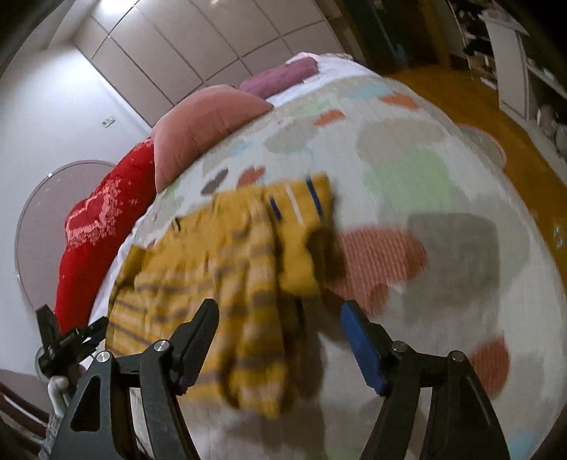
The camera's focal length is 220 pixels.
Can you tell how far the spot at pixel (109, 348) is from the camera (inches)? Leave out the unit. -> 10.0
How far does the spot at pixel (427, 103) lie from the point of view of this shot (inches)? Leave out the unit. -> 9.2
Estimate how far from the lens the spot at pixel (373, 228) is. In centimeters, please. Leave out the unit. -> 17.7
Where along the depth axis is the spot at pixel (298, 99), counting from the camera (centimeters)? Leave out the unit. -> 47.5
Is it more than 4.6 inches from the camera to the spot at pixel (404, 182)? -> Yes.
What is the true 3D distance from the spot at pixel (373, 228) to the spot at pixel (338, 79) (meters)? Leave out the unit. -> 0.506
